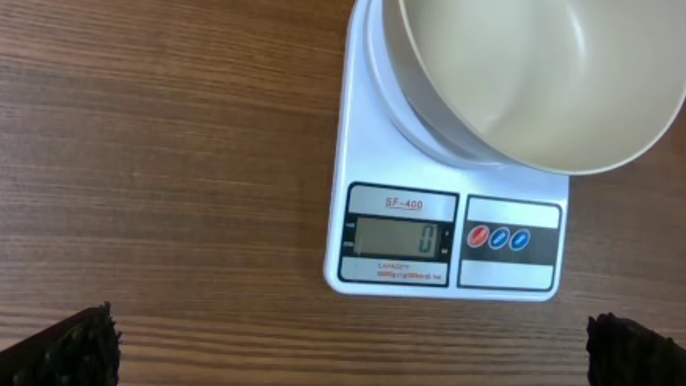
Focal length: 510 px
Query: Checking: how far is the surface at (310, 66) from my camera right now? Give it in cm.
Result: 30.0 cm
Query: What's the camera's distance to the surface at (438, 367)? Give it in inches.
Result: 12.2 in
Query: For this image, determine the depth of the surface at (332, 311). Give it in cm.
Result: 29.6 cm
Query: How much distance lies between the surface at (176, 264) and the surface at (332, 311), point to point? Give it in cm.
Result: 8.9 cm
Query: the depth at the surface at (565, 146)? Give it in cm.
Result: 26.6 cm
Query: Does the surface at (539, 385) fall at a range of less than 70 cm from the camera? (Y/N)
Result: Y
